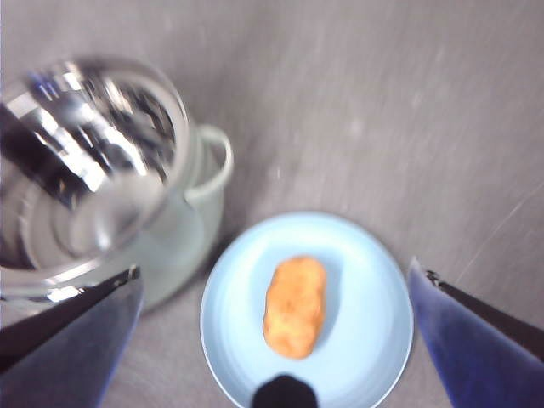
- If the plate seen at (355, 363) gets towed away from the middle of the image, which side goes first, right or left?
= right
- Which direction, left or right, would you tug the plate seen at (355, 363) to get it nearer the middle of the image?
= left
